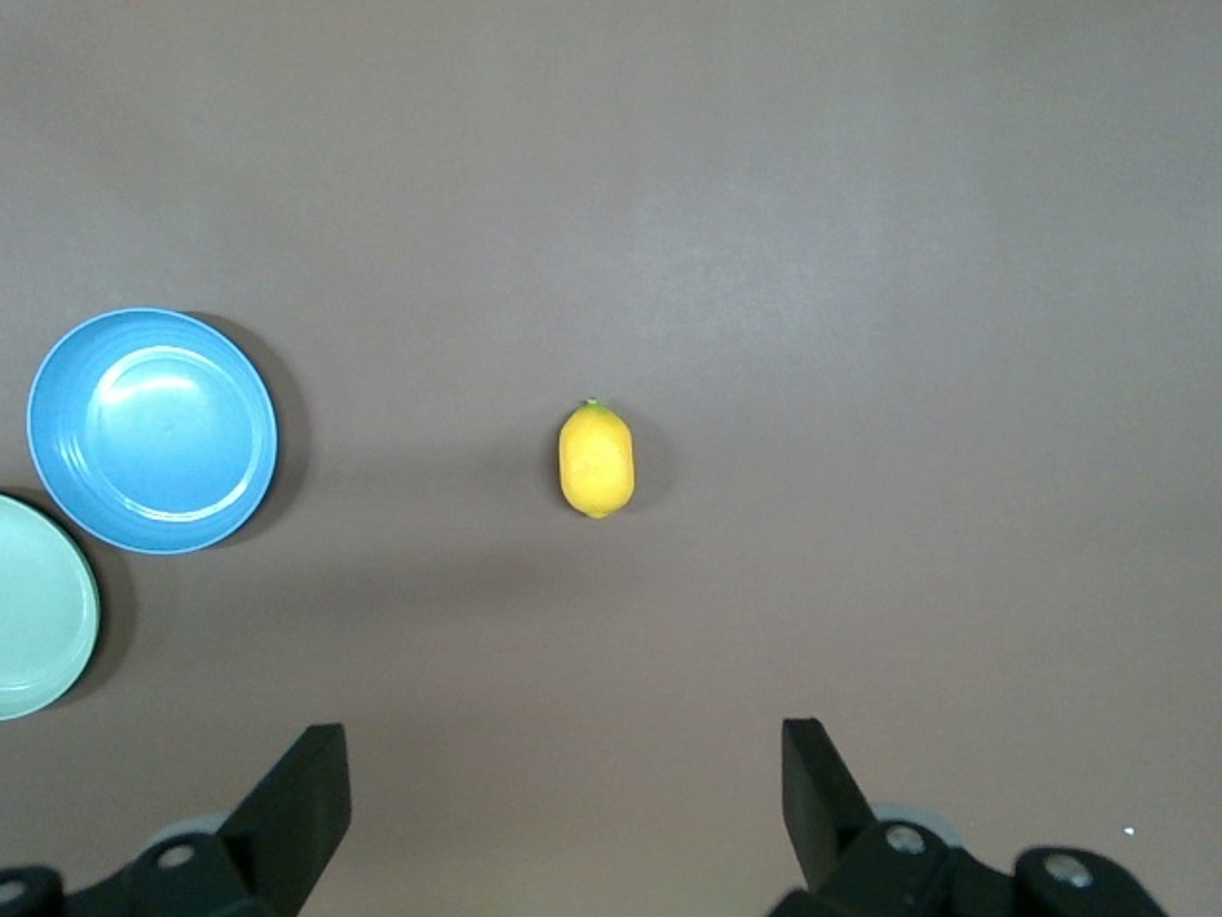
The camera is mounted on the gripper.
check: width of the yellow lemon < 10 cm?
yep
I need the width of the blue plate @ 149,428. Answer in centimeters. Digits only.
19.6
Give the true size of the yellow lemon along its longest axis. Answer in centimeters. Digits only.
9.1
